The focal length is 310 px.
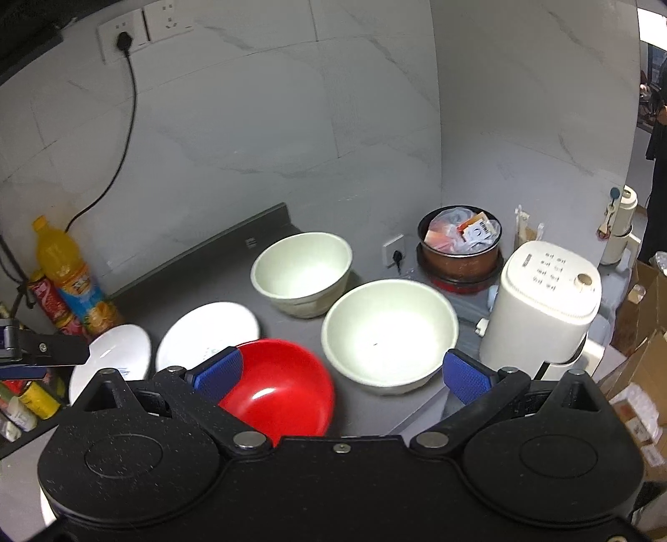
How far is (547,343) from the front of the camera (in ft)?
1.352

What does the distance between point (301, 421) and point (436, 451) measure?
0.290 meters

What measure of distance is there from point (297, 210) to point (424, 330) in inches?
17.22

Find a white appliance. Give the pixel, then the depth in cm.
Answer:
[546,307], 39.2 cm

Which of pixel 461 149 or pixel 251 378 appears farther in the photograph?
pixel 461 149

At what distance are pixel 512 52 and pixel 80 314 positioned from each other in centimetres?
106.3

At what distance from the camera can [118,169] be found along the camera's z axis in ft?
1.304

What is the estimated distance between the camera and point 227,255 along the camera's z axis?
24.01 inches

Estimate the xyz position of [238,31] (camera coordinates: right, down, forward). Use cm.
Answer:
(-19.1, -44.7, 41.0)

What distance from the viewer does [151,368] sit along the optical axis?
16.17 inches

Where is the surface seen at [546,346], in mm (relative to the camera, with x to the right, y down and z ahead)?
(335, 119, 416)

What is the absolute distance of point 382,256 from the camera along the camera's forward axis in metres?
0.945

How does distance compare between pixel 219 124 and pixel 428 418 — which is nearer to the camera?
pixel 428 418

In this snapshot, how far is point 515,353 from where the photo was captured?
1.552ft

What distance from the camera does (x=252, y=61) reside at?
0.460 meters

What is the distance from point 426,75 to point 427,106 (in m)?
0.095

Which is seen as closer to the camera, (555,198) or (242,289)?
(242,289)

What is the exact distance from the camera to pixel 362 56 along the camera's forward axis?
1.895 feet
